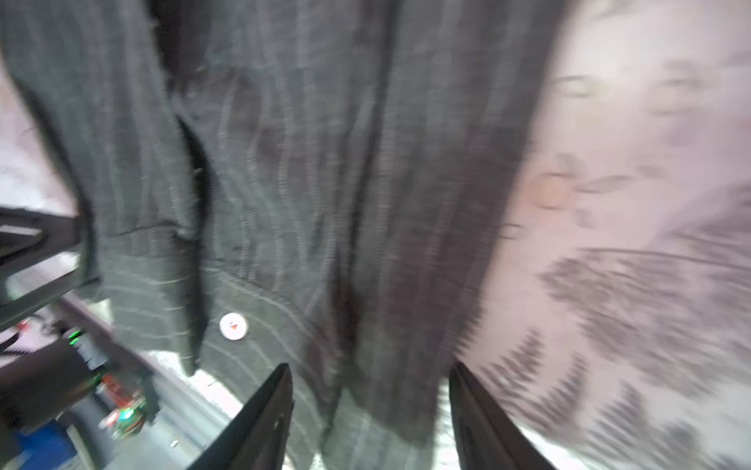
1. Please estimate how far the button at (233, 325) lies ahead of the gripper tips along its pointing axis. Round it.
Still 2 centimetres.
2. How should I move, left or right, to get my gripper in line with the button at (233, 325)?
Left, I think.
